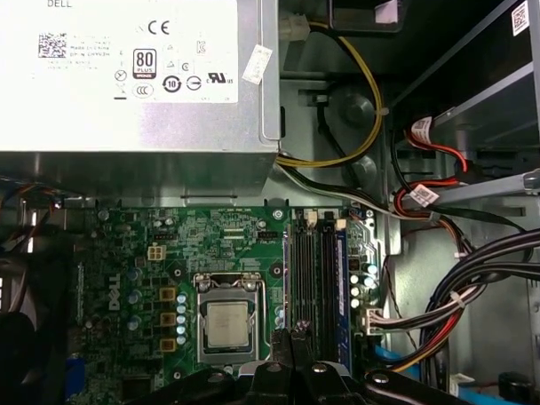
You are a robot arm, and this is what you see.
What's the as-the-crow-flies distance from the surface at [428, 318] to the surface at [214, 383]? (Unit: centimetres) 17.3
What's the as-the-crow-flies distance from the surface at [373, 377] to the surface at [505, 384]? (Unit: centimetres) 23.8
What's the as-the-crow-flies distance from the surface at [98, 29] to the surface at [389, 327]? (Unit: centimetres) 23.5
